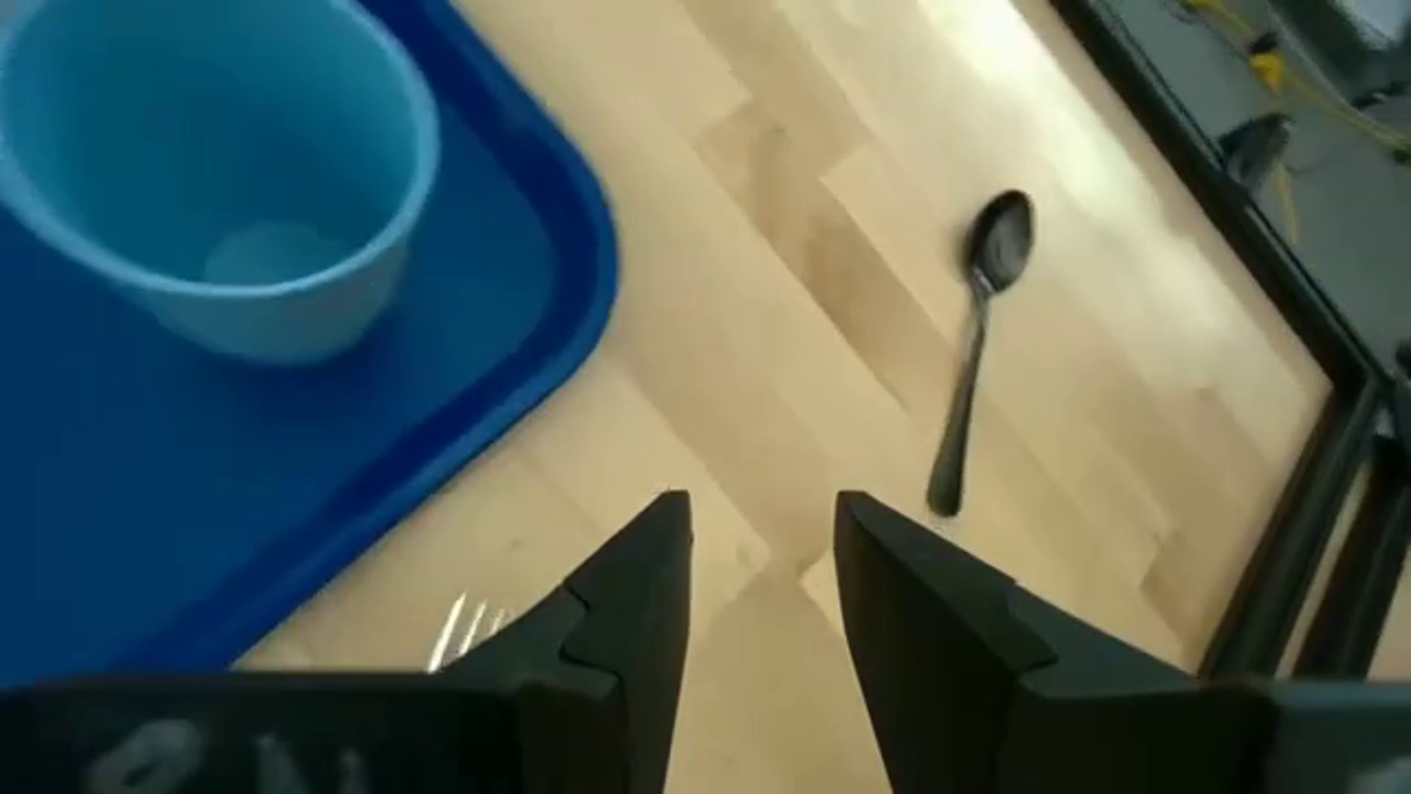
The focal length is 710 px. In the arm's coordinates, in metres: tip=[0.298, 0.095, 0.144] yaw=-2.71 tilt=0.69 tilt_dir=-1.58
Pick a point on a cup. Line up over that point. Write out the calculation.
Cup: at (223, 133)
Going straight down, the gripper lands at: (588, 553)
Offset right in the picture: about -0.118 m
Offset up in the picture: about 0.110 m
Picture right, in the arm's axes = (cos(yaw), sin(yaw)) = (cos(-2.71), sin(-2.71)) = (-0.908, -0.418)
Picture up, in the arm's axes = (-sin(yaw), cos(yaw)) = (0.418, -0.908)
Move = offset right * picture right + offset up * picture up = -0.118 * (-0.908, -0.418) + 0.110 * (0.418, -0.908) = (0.153, -0.051) m
Target = tip + move = (0.298, 0.095) + (0.153, -0.051) = (0.451, 0.044) m
Distance to move = sqrt(0.153^2 + (-0.051)^2) = 0.161 m
Lined up before moving (within 0.02 m)? 0.161 >= 0.02, so no
